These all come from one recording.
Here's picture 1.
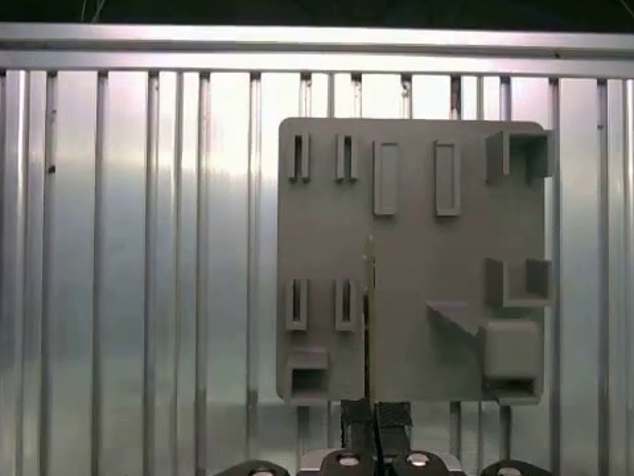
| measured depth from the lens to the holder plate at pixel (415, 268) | 40.2 centimeters |
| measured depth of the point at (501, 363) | 26.3 centimeters |
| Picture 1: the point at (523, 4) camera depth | 123.5 centimeters |
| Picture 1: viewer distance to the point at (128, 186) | 41.2 centimeters |
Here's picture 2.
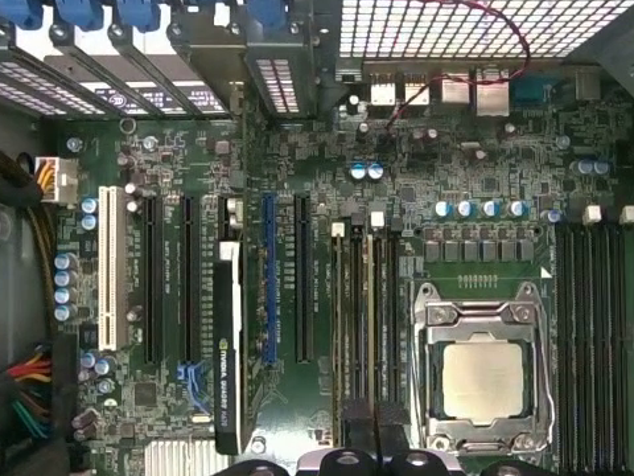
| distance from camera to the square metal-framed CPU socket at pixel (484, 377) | 27.8 centimeters |
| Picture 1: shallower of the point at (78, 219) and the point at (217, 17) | The point at (78, 219) |
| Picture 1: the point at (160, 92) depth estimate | 41.2 centimeters |
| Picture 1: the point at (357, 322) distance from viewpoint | 39.4 centimeters |
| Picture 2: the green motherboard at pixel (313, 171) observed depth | 28.8 centimeters |
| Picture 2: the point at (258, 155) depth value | 24.4 centimeters |
